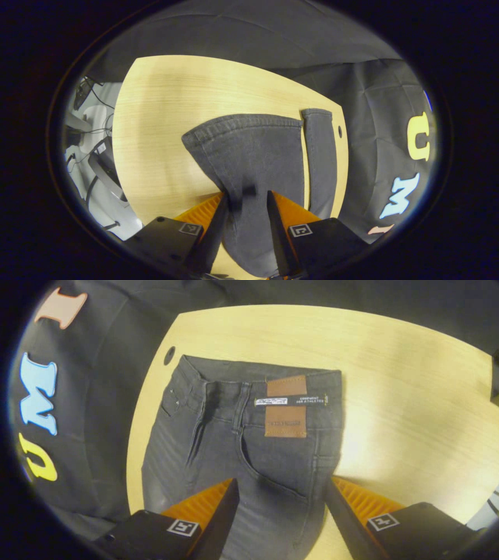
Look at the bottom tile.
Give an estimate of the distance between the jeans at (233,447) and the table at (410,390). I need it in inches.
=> 7.1 in
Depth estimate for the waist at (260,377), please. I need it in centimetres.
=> 18.3 cm
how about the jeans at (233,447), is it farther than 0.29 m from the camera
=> nope
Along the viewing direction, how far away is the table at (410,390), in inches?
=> 3.9 in
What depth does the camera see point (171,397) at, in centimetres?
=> 31.0 cm
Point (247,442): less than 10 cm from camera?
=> nope
